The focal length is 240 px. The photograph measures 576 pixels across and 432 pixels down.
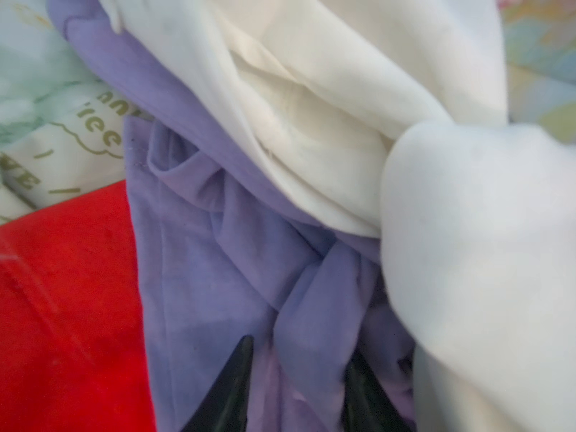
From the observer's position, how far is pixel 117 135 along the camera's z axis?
0.107 meters

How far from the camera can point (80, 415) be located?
0.091 metres

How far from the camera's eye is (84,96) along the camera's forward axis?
106mm

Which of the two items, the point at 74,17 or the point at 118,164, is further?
the point at 118,164

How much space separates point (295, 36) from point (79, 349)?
12.3 cm

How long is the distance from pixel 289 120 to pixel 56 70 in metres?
0.109

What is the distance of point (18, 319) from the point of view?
84 millimetres

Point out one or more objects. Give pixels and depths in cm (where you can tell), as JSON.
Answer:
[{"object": "red cloth", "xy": [34, 318], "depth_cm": 8.6}, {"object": "lavender cloth", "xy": [210, 243], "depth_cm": 10.6}, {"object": "white cloth", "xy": [472, 243]}]

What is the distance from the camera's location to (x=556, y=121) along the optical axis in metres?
0.061

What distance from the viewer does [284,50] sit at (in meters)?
0.064

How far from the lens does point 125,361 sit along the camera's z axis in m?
0.098

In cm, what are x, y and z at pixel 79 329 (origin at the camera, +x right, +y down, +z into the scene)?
(-7.7, 3.9, 9.2)

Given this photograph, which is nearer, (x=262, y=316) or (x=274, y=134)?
(x=274, y=134)

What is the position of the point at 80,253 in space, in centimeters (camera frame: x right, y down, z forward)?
(-7.8, 1.3, 9.3)

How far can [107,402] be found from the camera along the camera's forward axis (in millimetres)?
95

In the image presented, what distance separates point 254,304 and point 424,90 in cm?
8.9

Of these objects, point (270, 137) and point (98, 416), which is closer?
point (270, 137)

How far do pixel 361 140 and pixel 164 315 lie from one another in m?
0.097
